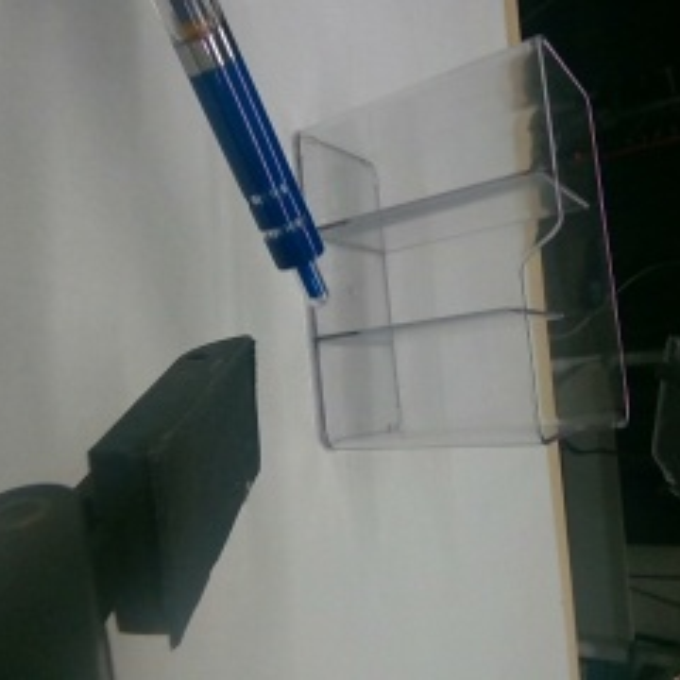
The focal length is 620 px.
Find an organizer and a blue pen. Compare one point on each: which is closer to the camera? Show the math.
Organizer: pixel (466, 330), depth: about 20.0 cm
Blue pen: pixel (199, 35), depth: about 11.8 cm
Depths: 11.8 < 20.0
Closer to the camera: blue pen
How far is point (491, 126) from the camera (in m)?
0.20
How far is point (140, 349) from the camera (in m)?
0.17
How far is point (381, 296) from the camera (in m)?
0.22
